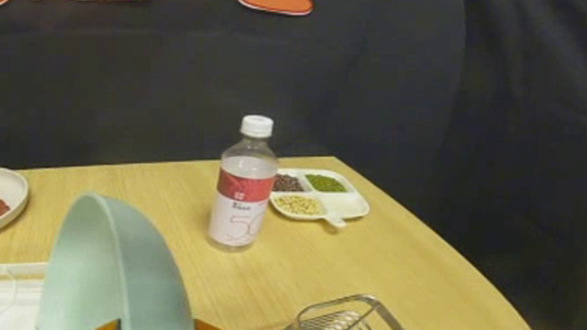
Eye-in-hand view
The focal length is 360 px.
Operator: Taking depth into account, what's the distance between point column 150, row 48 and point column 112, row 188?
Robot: around 25.9 cm
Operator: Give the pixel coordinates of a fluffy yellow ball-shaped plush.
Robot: I can't see the fluffy yellow ball-shaped plush here.
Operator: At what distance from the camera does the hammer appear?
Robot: I can't tell, because I don't see any hammer.
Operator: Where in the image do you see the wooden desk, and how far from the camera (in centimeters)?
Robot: column 419, row 275, 43.9 cm
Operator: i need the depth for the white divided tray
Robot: around 54.3 cm
